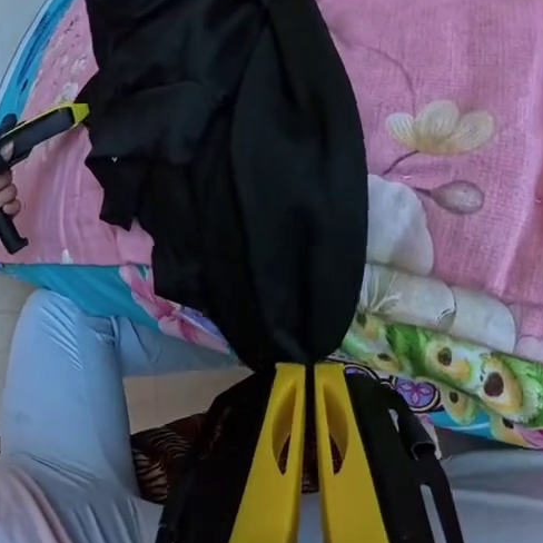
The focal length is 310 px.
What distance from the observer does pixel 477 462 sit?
5.57 inches

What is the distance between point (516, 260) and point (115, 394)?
17.22 inches

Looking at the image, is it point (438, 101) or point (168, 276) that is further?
point (168, 276)

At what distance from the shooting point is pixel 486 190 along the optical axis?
0.321 ft

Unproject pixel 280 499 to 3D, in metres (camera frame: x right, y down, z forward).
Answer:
(0.001, 0.050, 0.057)

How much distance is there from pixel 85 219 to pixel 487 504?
37.3cm

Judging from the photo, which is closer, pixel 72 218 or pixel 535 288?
pixel 535 288

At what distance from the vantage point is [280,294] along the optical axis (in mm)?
124

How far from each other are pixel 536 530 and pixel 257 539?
154 millimetres

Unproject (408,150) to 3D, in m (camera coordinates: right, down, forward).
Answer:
(0.052, -0.051, 0.115)

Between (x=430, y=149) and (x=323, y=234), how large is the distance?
5.4 centimetres

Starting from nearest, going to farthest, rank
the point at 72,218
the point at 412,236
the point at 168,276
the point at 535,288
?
the point at 535,288 → the point at 412,236 → the point at 168,276 → the point at 72,218

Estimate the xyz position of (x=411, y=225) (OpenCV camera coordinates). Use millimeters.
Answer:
(53, -20, 116)

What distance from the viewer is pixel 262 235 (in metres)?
0.12

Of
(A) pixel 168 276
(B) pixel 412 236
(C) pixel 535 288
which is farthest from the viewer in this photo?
(A) pixel 168 276

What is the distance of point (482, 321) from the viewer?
0.10 metres

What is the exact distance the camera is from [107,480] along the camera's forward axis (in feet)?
0.81

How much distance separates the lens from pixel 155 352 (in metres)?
0.57

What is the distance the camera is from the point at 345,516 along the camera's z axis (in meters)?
0.05

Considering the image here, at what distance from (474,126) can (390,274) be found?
0.07 meters

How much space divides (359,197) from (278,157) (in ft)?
0.11

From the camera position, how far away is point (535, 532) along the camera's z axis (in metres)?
0.08

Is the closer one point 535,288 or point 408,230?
point 535,288
